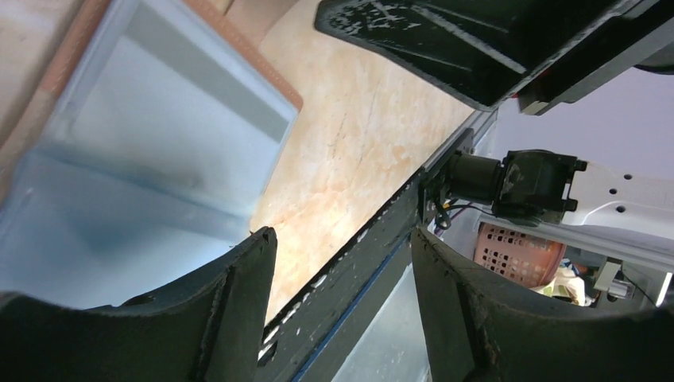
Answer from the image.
Prompt: What depth would a depth sensor at the camera report for pixel [16, 127]?
Response: Estimated at 98 mm.

Prompt: What depth would a depth sensor at the camera report for pixel [122, 224]?
Response: Estimated at 129 mm.

Prompt: What depth would a depth sensor at the camera report for pixel [598, 272]?
Response: Estimated at 859 mm.

Prompt: What depth would a depth sensor at the camera report for pixel [276, 49]?
Response: Estimated at 172 mm.

